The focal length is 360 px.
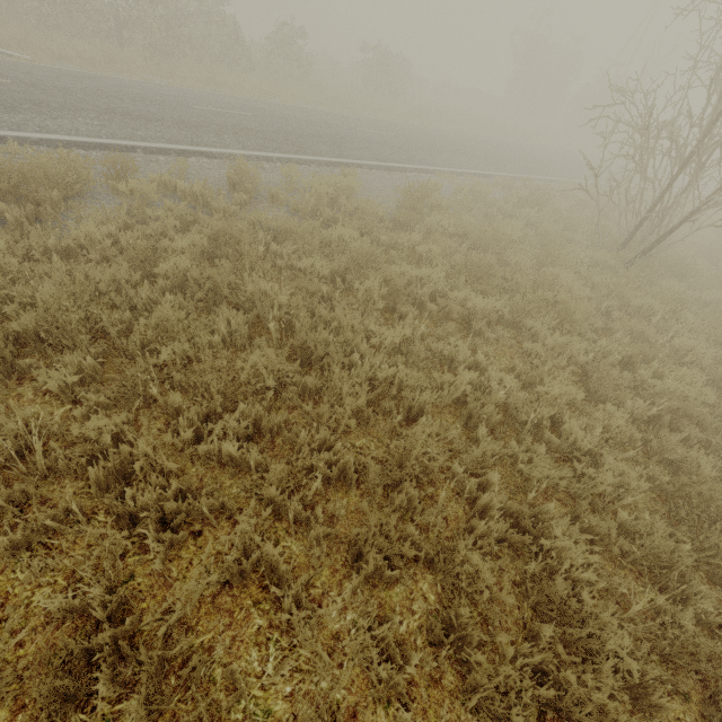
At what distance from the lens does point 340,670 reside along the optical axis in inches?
93.4

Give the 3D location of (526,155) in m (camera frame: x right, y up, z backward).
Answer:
(8.38, 10.43, -18.30)

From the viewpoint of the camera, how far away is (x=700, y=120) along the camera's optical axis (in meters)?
8.11

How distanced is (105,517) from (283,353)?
85.3 inches

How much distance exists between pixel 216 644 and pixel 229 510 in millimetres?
876

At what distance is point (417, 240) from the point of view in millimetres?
6914

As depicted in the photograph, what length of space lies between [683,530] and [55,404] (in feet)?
20.0

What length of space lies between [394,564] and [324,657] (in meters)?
0.81

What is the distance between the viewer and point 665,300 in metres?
7.04

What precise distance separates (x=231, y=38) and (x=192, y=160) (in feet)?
48.9

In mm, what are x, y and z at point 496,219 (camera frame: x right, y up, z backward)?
(3657, 3809, -9711)

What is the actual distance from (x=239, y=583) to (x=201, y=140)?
32.3 feet

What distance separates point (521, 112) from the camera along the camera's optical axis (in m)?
34.1

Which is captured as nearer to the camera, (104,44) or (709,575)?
(709,575)

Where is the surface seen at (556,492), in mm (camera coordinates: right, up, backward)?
(2038, -1369, -3760)

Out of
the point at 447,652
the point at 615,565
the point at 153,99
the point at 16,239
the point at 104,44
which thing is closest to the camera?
the point at 447,652

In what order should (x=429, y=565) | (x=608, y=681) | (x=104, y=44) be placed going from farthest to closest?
(x=104, y=44)
(x=429, y=565)
(x=608, y=681)

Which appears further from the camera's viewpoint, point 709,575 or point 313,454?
point 709,575

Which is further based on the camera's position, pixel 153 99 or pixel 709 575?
pixel 153 99

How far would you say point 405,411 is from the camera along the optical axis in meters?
3.97

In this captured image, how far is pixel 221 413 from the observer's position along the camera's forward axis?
3639 millimetres

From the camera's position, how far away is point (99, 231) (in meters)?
4.89

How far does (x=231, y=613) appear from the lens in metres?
2.47
